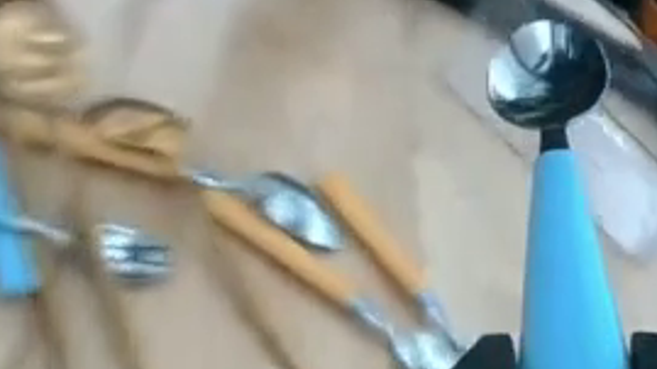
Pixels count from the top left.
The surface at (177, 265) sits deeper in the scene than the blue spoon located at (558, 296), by 29.7 centimeters.
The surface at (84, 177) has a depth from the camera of 40.8 centimeters.
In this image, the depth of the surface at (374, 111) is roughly 55.6 centimeters.
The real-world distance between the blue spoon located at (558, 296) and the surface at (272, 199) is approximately 34.5 centimeters.
